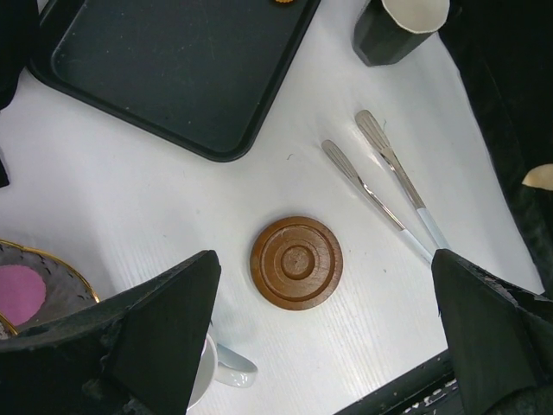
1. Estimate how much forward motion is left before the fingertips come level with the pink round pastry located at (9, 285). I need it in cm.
7.8 centimeters.
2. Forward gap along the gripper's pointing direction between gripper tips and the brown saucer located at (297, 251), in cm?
16.0 centimeters.
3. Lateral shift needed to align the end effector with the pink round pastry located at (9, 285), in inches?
11.1 inches to the left.
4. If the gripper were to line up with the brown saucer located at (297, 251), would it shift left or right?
Left.
